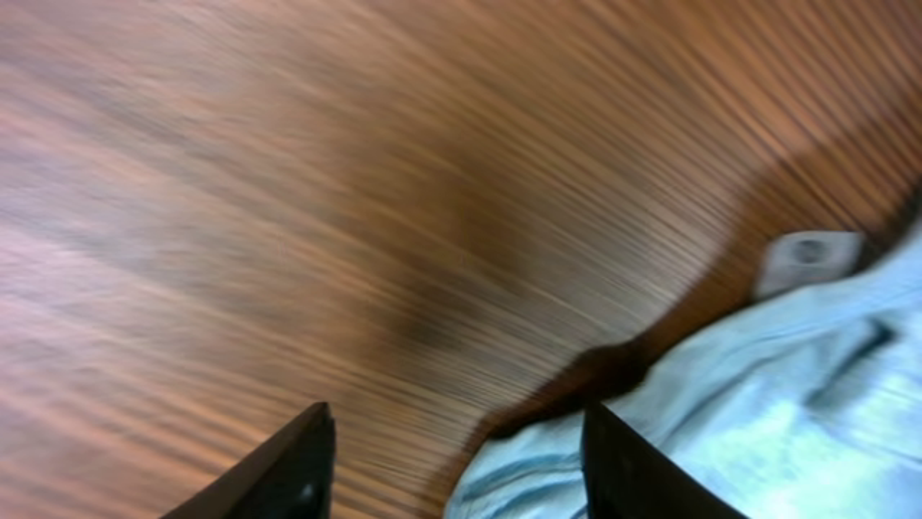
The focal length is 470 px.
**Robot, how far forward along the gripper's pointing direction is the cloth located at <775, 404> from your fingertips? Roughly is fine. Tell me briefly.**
Still 34 millimetres.

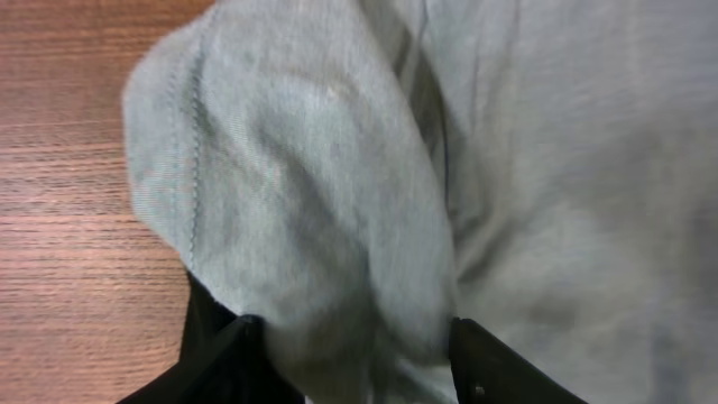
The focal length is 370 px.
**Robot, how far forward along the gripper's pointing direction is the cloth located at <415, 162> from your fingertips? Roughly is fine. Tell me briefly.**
Still 19 millimetres.

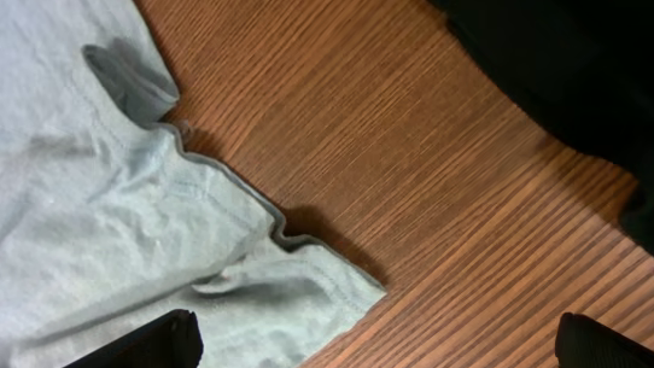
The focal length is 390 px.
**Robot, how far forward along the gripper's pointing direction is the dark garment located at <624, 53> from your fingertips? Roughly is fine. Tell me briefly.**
Still 111 millimetres.

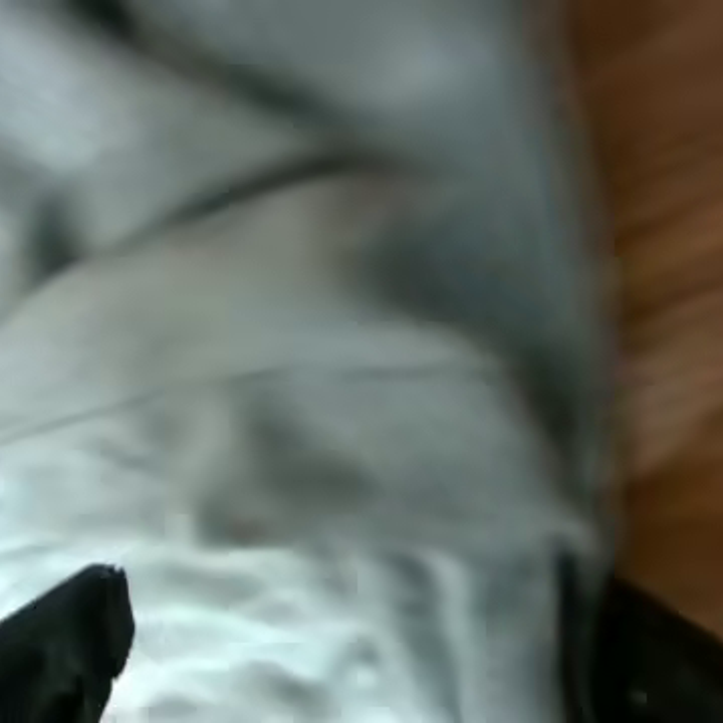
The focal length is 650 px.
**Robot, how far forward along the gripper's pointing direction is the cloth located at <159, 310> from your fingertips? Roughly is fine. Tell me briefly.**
Still 25 millimetres.

